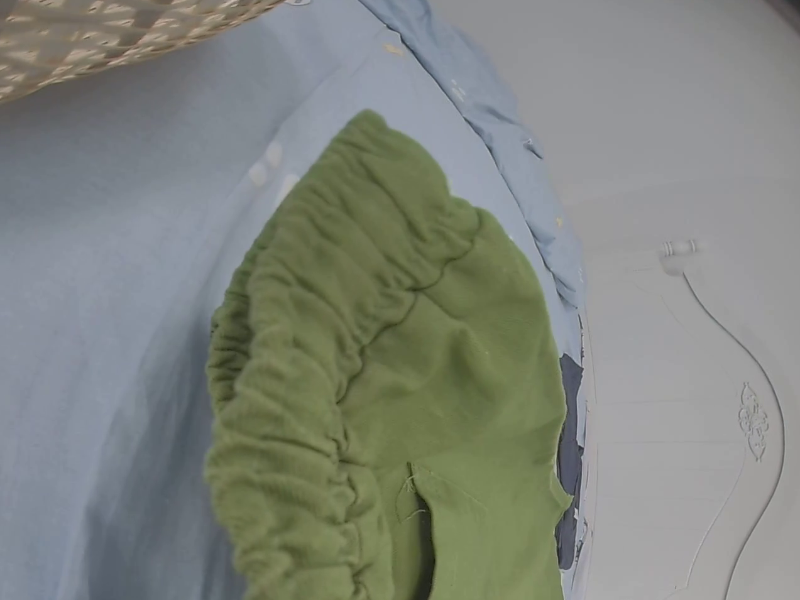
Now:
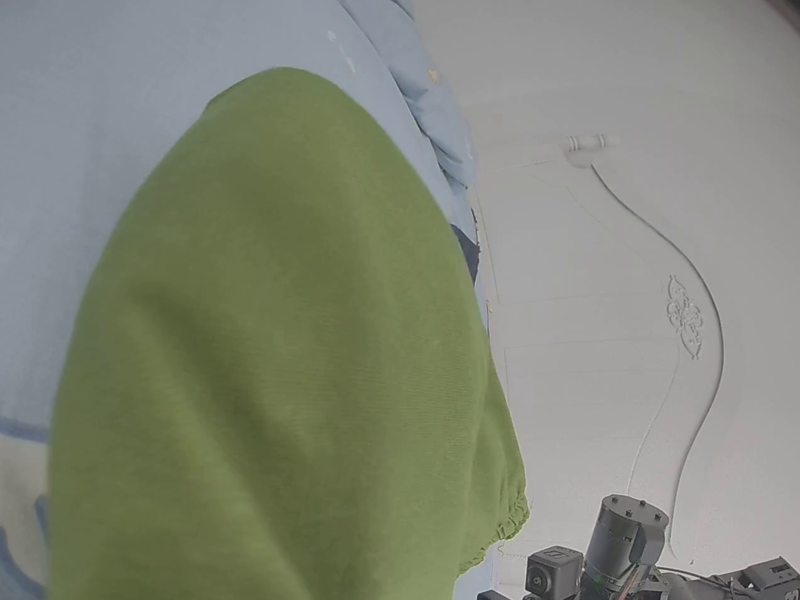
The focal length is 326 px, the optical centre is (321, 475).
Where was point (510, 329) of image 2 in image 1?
[604, 426]
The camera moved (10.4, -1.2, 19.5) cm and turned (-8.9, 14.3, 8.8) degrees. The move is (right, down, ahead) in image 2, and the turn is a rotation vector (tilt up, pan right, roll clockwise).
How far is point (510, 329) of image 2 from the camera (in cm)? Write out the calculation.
Same point in image 1: (604, 426)
Lens distortion: too large to triangulate
Depth by eye ≈ 74.9 cm
